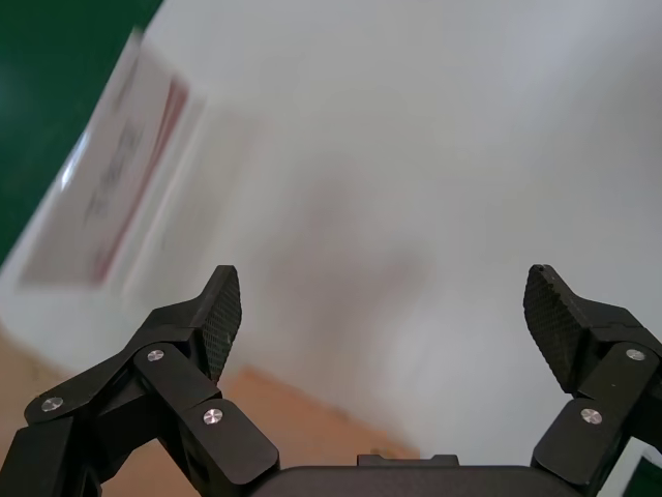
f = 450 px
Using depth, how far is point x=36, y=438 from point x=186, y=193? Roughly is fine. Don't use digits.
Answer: three hundred fifty-three millimetres
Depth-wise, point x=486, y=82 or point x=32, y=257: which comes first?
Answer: point x=32, y=257
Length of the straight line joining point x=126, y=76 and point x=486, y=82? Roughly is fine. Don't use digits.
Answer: three hundred eighteen millimetres
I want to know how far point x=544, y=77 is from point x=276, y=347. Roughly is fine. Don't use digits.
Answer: three hundred sixty-one millimetres
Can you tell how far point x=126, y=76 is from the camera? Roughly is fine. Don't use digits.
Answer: three hundred fifty-eight millimetres
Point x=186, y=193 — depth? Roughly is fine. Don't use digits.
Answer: four hundred eighteen millimetres
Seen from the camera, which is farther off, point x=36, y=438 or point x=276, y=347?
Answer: point x=276, y=347
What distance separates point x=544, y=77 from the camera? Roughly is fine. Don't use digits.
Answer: four hundred twenty-seven millimetres
